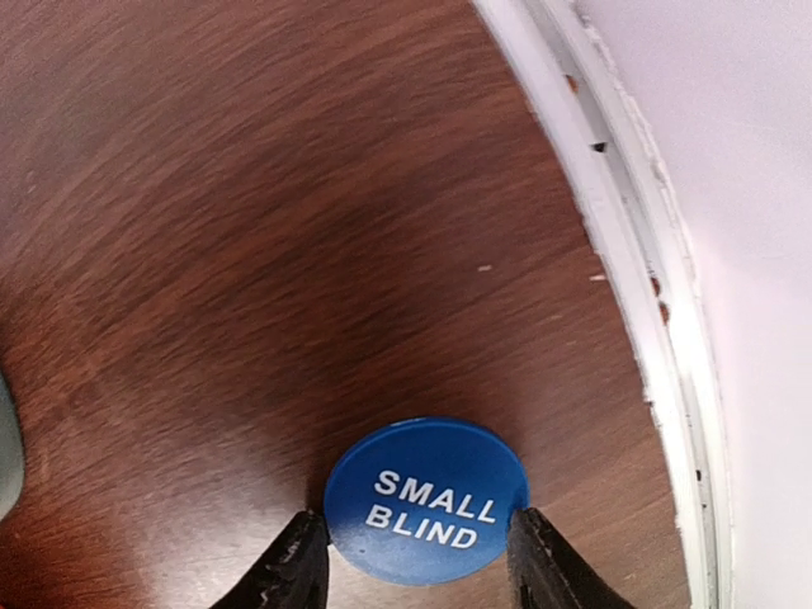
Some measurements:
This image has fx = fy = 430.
- I'm trying to aim at the blue disc — tell me the sideways and up/down shift. Measure in mm.
- That's 1 mm to the right and 12 mm up.
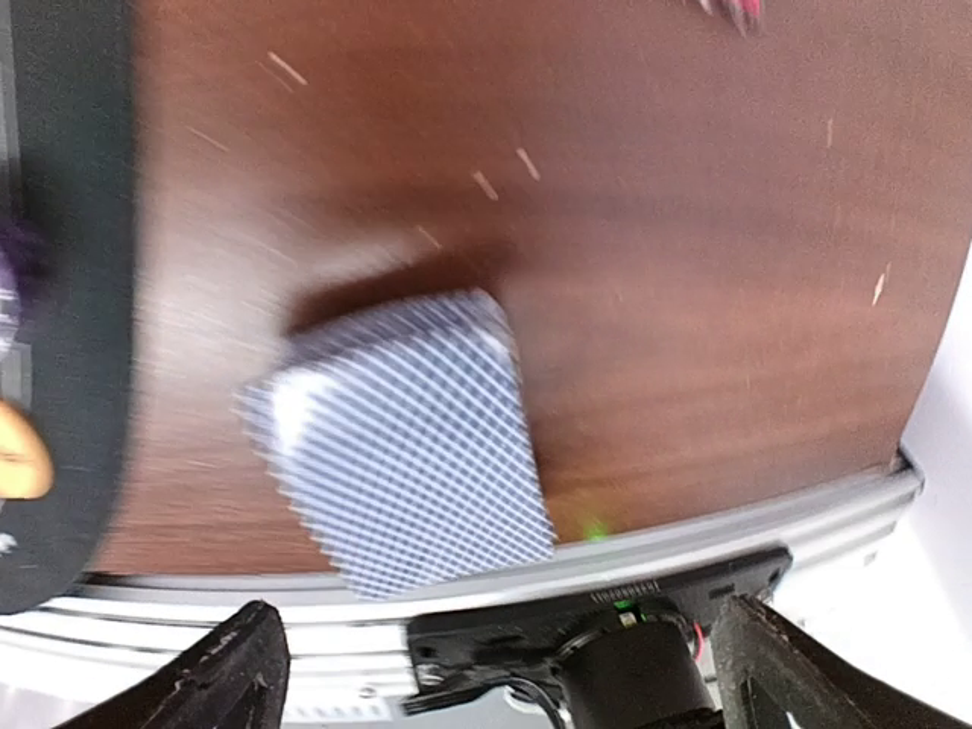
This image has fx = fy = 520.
- I'm trying to aim at the grey-blue diamond-backed playing card — tell me the sideways and up/down shift. Measure in mm.
- That's 26 mm to the left and 26 mm up.
